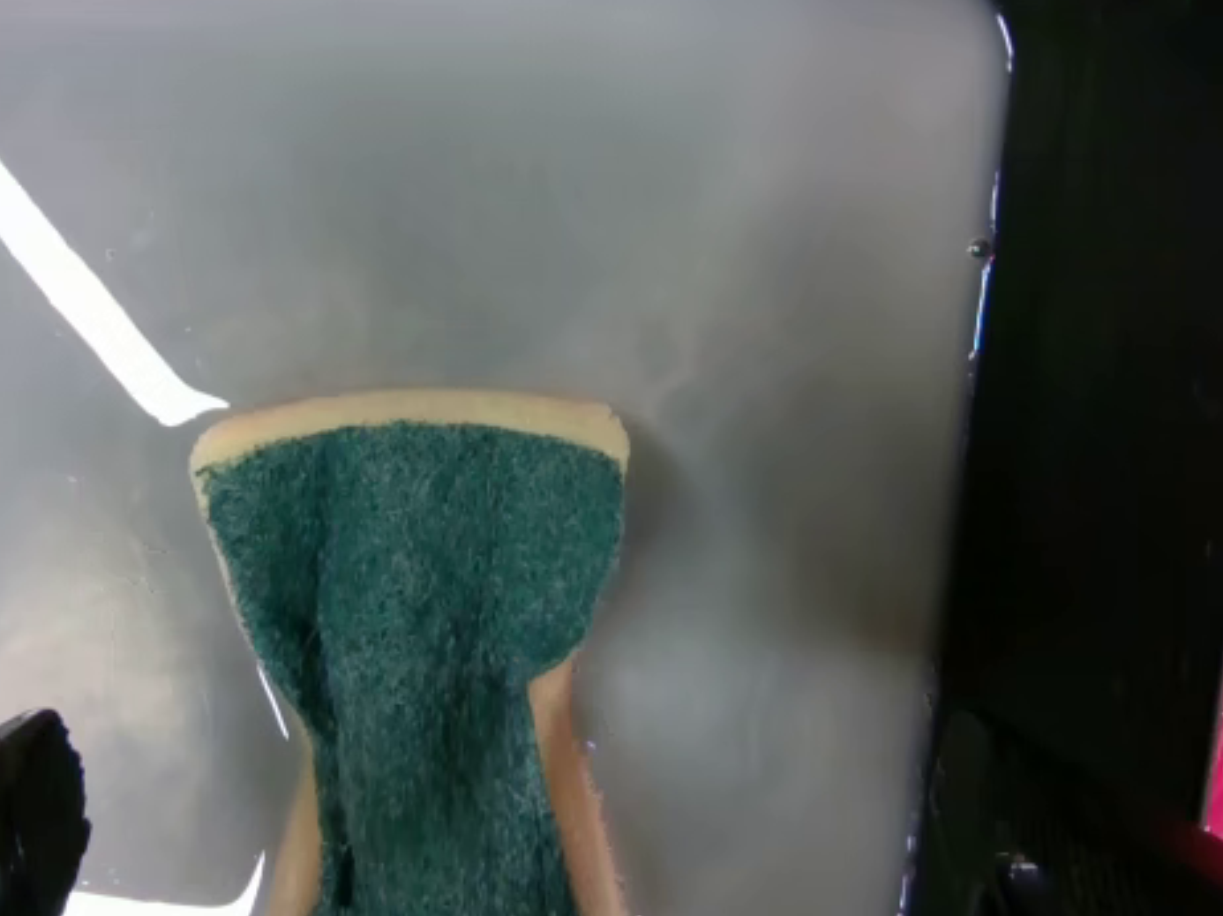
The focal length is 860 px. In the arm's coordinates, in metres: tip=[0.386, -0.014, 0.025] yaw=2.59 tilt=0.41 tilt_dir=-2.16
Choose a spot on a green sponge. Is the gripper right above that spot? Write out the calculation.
Green sponge: pixel (430, 610)
Spot straight below the gripper: (501, 718)
Gap right in the image ≈ -0.009 m
Gap up in the image ≈ 0.014 m
Image right, in the arm's axes = (cos(yaw), sin(yaw)) = (cos(2.59), sin(2.59)) = (-0.852, 0.524)
Image up, in the arm's axes = (-sin(yaw), cos(yaw)) = (-0.524, -0.852)
Move = gap right · image right + gap up · image up = -0.009 · (-0.852, 0.524) + 0.014 · (-0.524, -0.852) = (0.000, -0.017) m
Goal = tip + move = (0.386, -0.014) + (0.000, -0.017) = (0.386, -0.031) m
Distance to move = √(0.000² + (-0.017)²) = 0.017 m
Lined up (within 0.02 m)? 0.017 < 0.02, so yes
